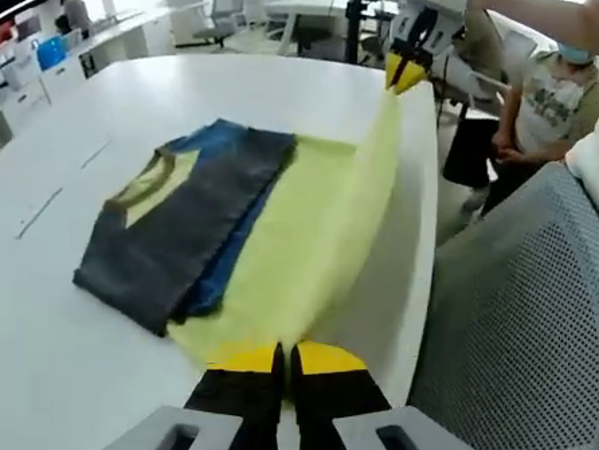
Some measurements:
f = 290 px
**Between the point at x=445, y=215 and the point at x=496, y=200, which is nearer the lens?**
The point at x=496, y=200, I think.

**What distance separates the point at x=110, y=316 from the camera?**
236 millimeters or so.

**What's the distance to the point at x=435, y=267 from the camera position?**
That's 296 millimeters.

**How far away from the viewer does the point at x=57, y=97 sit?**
Its depth is about 1453 millimeters.

